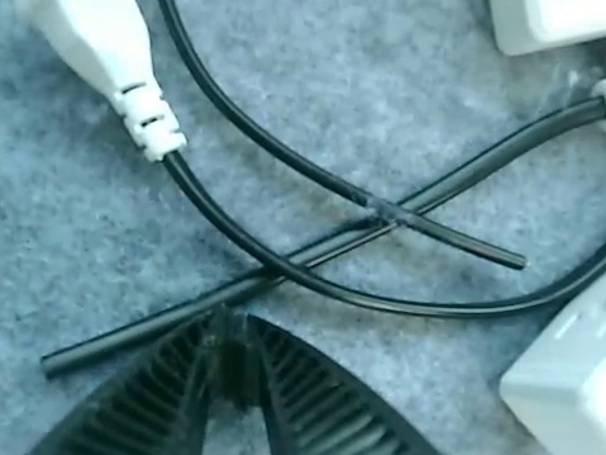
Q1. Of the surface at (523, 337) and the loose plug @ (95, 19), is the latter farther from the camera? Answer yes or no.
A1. No

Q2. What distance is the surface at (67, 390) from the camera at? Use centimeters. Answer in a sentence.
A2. Its depth is about 11.3 cm.

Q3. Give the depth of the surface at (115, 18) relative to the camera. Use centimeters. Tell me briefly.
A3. Maybe 10.7 cm.

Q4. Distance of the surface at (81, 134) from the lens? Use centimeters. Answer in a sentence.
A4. Its depth is about 11.7 cm.

